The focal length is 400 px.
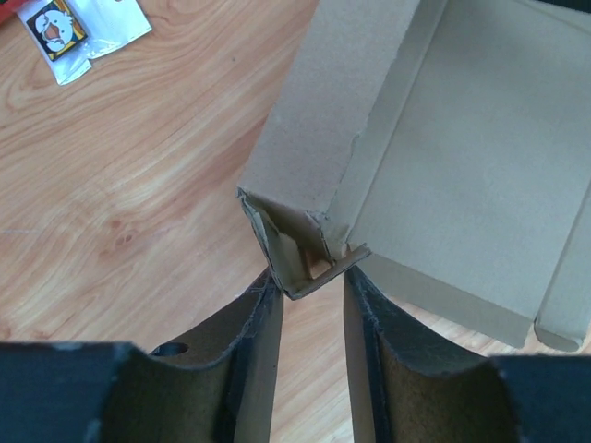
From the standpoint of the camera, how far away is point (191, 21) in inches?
9.75

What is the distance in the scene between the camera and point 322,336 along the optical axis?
249mm

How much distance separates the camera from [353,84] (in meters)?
0.114

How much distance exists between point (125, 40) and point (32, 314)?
17.0 centimetres

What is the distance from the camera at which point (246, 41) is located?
0.249 meters

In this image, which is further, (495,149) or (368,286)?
(495,149)

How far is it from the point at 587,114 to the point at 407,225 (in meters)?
0.140

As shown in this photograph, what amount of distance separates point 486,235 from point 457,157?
0.053 meters

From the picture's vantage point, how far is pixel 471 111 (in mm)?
251

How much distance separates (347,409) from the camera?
0.815ft

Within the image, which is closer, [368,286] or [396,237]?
[368,286]

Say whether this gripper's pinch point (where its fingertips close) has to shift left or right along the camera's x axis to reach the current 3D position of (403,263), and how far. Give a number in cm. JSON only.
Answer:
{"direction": "right", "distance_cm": 6.1}

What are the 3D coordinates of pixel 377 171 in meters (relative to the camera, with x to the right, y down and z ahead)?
(0.052, -0.032, 0.251)

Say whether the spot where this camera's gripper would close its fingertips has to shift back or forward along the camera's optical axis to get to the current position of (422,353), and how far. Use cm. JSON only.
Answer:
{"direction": "back", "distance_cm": 7.8}

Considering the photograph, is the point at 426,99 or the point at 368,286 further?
the point at 426,99

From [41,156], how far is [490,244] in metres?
0.279

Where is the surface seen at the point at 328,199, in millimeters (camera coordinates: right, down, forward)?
(9, -6, 109)

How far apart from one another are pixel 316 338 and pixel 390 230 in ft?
0.269

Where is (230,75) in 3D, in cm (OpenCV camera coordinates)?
(-4.0, -9.0, 24.8)

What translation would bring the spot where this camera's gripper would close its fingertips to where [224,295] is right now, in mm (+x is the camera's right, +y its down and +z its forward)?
(-49, 27, 97)

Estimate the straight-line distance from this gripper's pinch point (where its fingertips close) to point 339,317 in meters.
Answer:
0.110

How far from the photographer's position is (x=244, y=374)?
6.5cm

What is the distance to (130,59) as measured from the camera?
245mm

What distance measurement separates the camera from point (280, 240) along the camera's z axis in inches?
5.57

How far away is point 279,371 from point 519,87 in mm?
238
